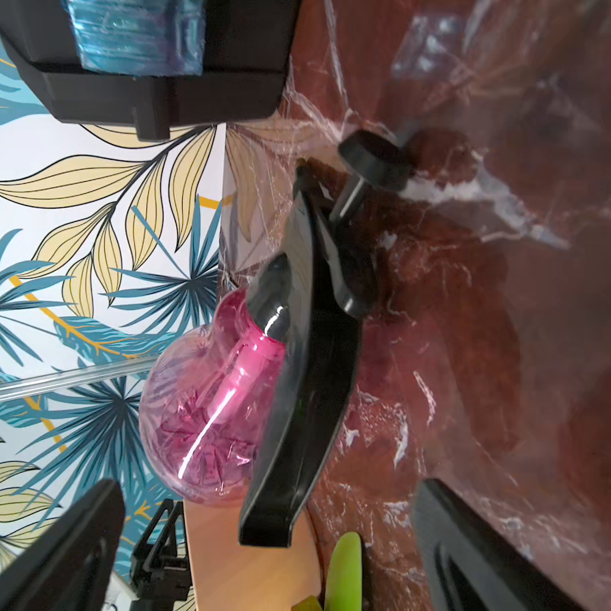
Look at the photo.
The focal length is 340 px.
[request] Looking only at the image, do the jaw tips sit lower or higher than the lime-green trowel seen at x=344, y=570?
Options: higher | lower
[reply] higher
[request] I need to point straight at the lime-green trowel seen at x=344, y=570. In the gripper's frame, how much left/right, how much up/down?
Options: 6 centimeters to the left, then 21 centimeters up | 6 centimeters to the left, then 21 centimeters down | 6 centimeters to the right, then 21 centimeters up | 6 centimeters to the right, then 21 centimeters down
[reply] 6 centimeters to the right, then 21 centimeters down
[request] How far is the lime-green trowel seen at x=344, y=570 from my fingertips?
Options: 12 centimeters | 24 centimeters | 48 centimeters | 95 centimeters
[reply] 24 centimeters
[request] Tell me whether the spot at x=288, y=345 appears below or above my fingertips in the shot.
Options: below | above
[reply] above
